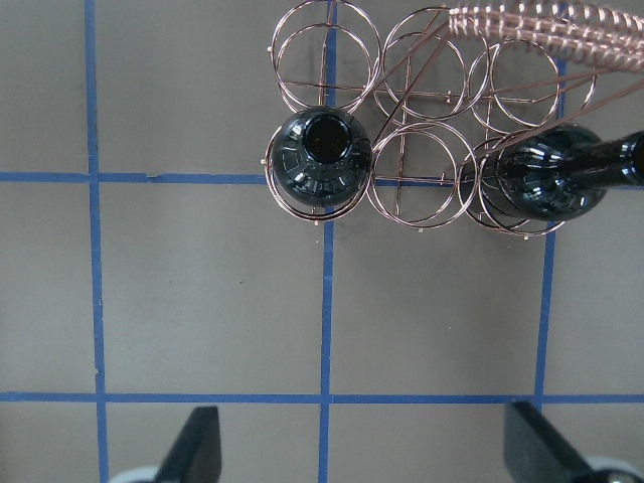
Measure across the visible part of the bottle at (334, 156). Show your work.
Physical size ≈ 6.9 cm
Edges: (272, 156), (370, 156)
Apparent size = 370 - 272 = 98 px
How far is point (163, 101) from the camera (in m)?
0.473
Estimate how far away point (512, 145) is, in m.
0.348
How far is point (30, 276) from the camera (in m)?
0.490
